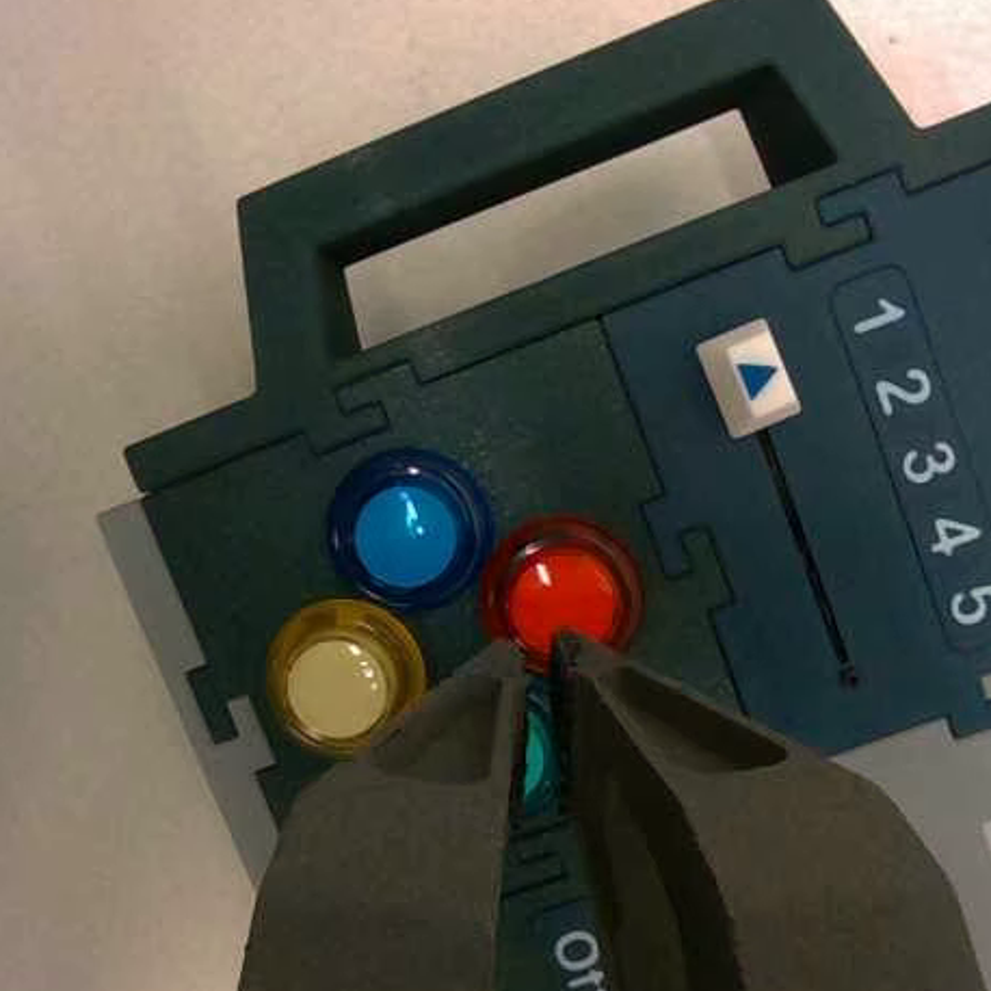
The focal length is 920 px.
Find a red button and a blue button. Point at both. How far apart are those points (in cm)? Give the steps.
Red button: at (557, 574), depth ≈ 17.7 cm
Blue button: at (405, 535), depth ≈ 17.8 cm
Gap in the image plane ≈ 3.0 cm
Depth gap = 17.8 − 17.7 = 0.1 cm
Straight-line distance = √(gap in the image plane² + depth gap²) = √(3.0² + 0.1²) = 3.0 cm
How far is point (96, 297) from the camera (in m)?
0.273
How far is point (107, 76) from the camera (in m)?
0.266
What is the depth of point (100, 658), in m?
0.285
